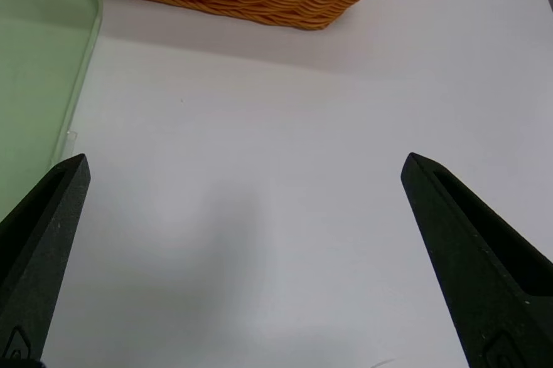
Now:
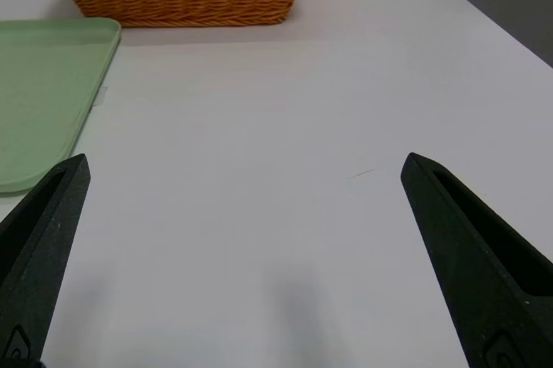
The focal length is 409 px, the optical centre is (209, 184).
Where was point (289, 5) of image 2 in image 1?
[339, 14]
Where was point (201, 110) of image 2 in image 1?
[202, 205]
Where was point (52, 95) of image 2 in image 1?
[0, 139]
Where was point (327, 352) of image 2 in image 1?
out of view
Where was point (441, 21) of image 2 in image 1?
[515, 68]
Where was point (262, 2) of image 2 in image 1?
[306, 8]
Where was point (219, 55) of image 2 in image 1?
[234, 87]
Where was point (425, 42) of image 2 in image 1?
[490, 111]
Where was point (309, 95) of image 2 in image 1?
[339, 198]
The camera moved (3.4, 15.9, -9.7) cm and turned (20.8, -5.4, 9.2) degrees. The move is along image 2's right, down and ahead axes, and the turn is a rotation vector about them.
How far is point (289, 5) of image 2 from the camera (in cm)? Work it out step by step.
Same point in image 1: (339, 14)
Lens distortion: small
Corrected for the turn = (339, 14) rotated by (-20.8, 5.4, -9.2) degrees = (354, 148)
Disparity in y = 148 - 5 = 143 px
Pixels from centre = 148 - 184 = -36 px
Depth = (focal length × move down - pixels from centre × move ahead) / disparity = (409 × 15.9 - (-36) × (-9.7)) / 143 = (6503.1 - 349.2) / 143 = 6153.9 / 143 = 43.0 cm
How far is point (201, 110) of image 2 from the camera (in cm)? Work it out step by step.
Same point in image 1: (202, 205)
Lens distortion: small
Corrected for the turn = (202, 205) rotated by (-20.8, 5.4, -9.2) degrees = (259, 361)
Disparity in y = 361 - 110 = 251 px
Pixels from centre = 361 - 184 = 177 px
Depth = (focal length × move down - pixels from centre × move ahead) / disparity = (409 × 15.9 - 177 × (-9.7)) / 251 = (6503.1 - (-1716.9)) / 251 = 8220 / 251 = 32.7 cm
